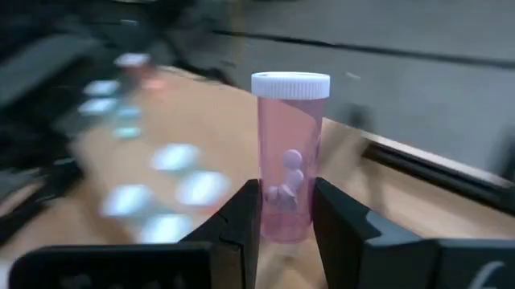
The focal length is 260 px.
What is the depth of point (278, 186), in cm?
9.9
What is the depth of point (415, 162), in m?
0.33
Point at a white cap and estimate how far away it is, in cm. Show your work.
Location: (292, 85)
Endpoints: (252, 84), (329, 87)
Size in pixels = √((329 − 252)² + (87 − 84)²) = 77 px
Real size ≈ 2.6 cm
Depth = focal length × real size ÷ size in pixels = 260 × 2.6 ÷ 77 = 8.8 cm
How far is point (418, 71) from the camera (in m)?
1.60
